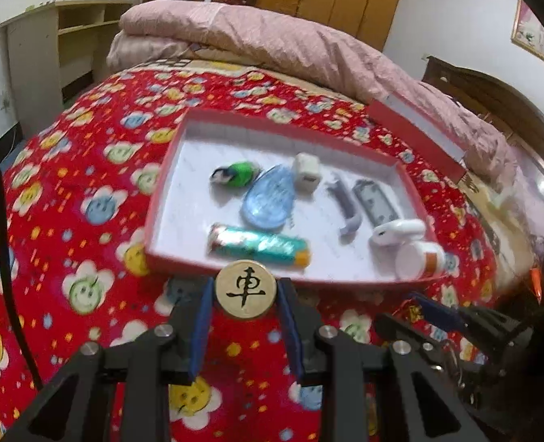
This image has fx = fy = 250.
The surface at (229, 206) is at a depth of 0.212 meters.
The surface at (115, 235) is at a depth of 0.163 meters.
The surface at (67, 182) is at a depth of 0.169 meters.
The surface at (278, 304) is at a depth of 0.113 meters.
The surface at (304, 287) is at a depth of 0.178 meters.
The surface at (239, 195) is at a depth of 0.222 meters.
